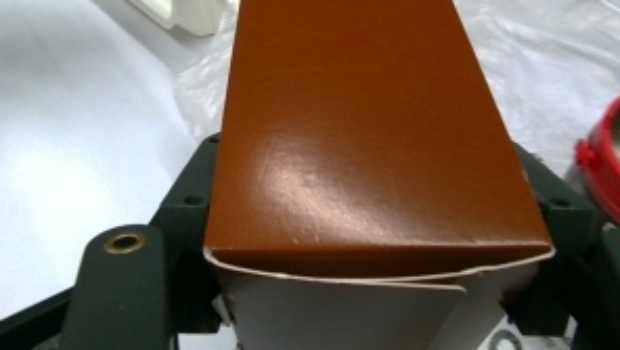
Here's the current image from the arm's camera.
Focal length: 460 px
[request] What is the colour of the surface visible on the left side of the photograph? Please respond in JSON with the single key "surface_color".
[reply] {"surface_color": "white"}
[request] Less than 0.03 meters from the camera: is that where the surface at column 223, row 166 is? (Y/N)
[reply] N
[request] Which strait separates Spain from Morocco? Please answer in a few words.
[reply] The Strait of Gibraltar
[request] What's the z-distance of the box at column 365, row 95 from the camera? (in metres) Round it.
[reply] The box at column 365, row 95 sits about 0.07 meters away.
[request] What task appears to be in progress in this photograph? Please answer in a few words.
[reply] Grasping a brown box
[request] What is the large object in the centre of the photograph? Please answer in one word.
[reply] Box
